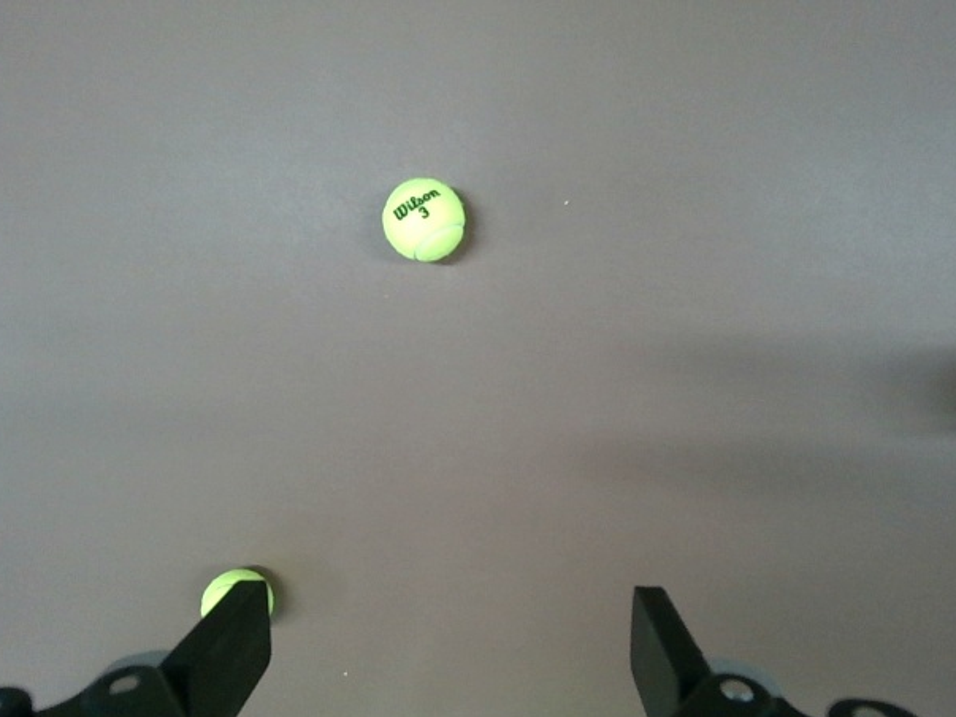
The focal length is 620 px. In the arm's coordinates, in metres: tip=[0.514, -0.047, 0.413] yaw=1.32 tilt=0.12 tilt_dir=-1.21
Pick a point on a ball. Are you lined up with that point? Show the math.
Ball: at (424, 213)
Going straight down, the gripper lands at: (522, 384)
Error right in the image ≈ -0.075 m
Error up in the image ≈ 0.150 m
Image right, in the arm's axes = (cos(yaw), sin(yaw)) = (cos(1.32), sin(1.32)) = (0.248, 0.969)
Image up, in the arm's axes = (-sin(yaw), cos(yaw)) = (-0.969, 0.248)
Move = error right × image right + error up × image up = -0.075 × (0.248, 0.969) + 0.150 × (-0.969, 0.248) = (-0.164, -0.035) m
Target = tip + move = (0.514, -0.047) + (-0.164, -0.035) = (0.350, -0.082) m
Length of the move = √((-0.164)² + (-0.035)²) = 0.168 m
Lined up (within 0.02 m)? 0.168 ≥ 0.02, so no
